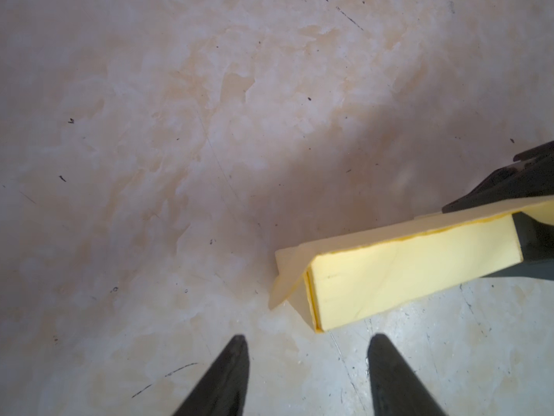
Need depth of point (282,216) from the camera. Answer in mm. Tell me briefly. In this image, the depth of point (282,216) is roughly 249mm.
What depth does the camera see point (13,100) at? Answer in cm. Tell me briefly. The distance from the camera to point (13,100) is 24.5cm.
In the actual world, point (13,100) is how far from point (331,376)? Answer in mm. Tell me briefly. The direct distance between point (13,100) and point (331,376) works out to 345mm.
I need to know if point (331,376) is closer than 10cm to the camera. Nope.
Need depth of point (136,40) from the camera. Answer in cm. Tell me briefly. Along the camera's viewing axis, point (136,40) is 26.8cm out.
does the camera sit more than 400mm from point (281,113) Nope.
